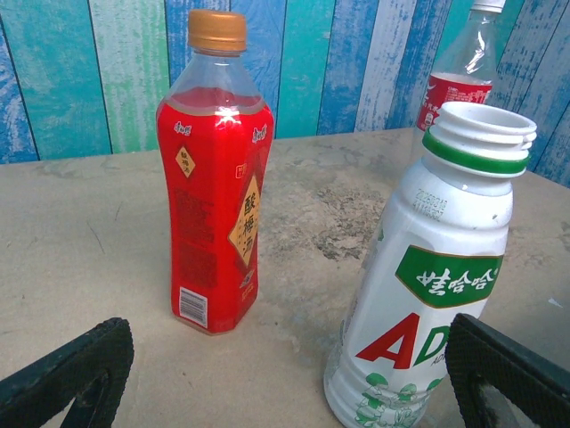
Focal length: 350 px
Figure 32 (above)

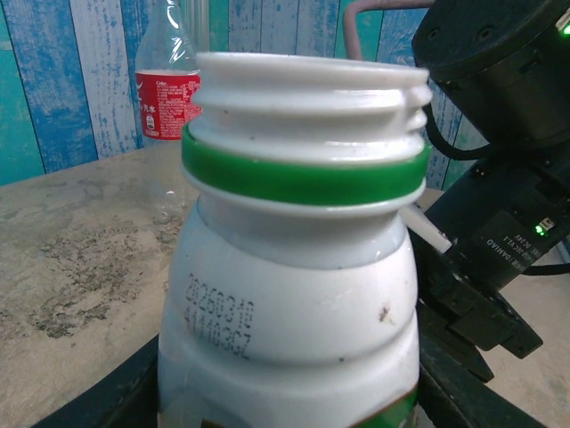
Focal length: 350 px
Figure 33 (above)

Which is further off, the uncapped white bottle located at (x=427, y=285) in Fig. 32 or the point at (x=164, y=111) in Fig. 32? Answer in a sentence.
Measured from the camera, the farther of the uncapped white bottle located at (x=427, y=285) in Fig. 32 and the point at (x=164, y=111) in Fig. 32 is the point at (x=164, y=111) in Fig. 32.

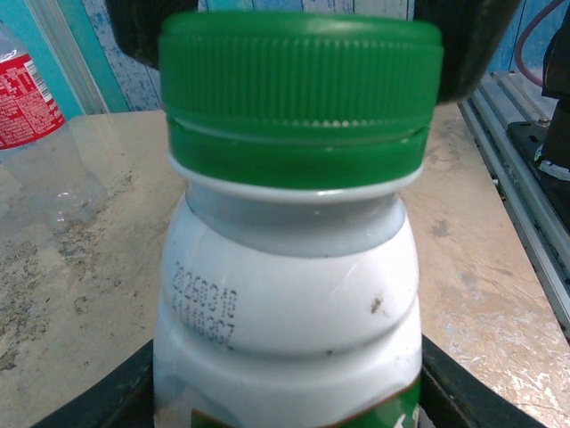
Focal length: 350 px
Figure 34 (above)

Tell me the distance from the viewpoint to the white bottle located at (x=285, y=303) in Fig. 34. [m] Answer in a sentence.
The camera sees the white bottle located at (x=285, y=303) in Fig. 34 at a depth of 0.045m.

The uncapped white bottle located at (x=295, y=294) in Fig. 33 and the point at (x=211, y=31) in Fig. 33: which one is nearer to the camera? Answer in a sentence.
Between the uncapped white bottle located at (x=295, y=294) in Fig. 33 and the point at (x=211, y=31) in Fig. 33, the one closer to the camera is the uncapped white bottle located at (x=295, y=294) in Fig. 33.

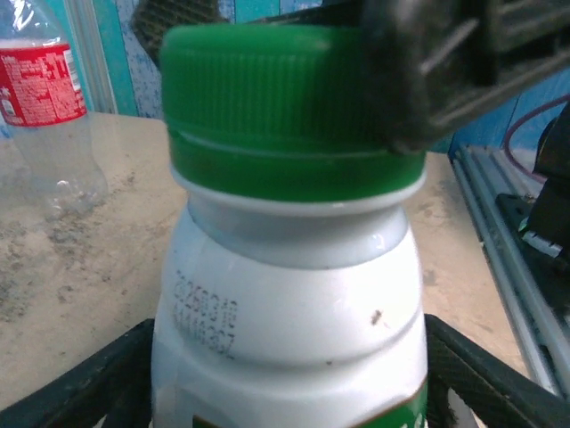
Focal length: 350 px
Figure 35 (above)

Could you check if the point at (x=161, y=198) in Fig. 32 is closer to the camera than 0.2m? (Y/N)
N

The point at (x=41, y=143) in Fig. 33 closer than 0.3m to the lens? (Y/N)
N

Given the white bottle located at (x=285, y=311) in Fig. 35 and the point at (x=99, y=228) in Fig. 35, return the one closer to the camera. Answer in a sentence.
Of the white bottle located at (x=285, y=311) in Fig. 35 and the point at (x=99, y=228) in Fig. 35, the one in front from the camera's view is the white bottle located at (x=285, y=311) in Fig. 35.

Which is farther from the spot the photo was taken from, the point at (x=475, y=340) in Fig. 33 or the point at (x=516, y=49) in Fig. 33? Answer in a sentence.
Of the two, the point at (x=475, y=340) in Fig. 33 and the point at (x=516, y=49) in Fig. 33, the farther is the point at (x=475, y=340) in Fig. 33.

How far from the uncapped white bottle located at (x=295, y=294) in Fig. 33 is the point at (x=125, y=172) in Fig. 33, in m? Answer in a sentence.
The segment joining the point at (x=125, y=172) in Fig. 33 and the uncapped white bottle located at (x=295, y=294) in Fig. 33 has a length of 0.585m.

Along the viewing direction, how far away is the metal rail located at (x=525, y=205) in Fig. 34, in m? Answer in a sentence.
The camera is separated from the metal rail located at (x=525, y=205) in Fig. 34 by 0.319m.

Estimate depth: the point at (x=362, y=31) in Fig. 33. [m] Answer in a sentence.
The distance from the camera to the point at (x=362, y=31) in Fig. 33 is 0.621m.

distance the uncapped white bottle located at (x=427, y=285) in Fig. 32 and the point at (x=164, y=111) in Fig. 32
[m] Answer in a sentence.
The uncapped white bottle located at (x=427, y=285) in Fig. 32 and the point at (x=164, y=111) in Fig. 32 are 0.159m apart.

